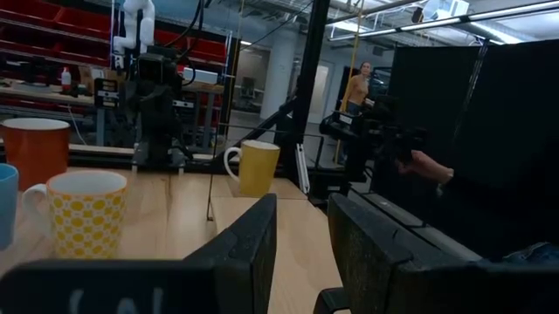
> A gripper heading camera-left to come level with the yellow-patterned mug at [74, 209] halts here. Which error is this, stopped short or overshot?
stopped short
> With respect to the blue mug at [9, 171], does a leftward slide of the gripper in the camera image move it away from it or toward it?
toward it
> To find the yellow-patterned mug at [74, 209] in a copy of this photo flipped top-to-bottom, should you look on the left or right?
left
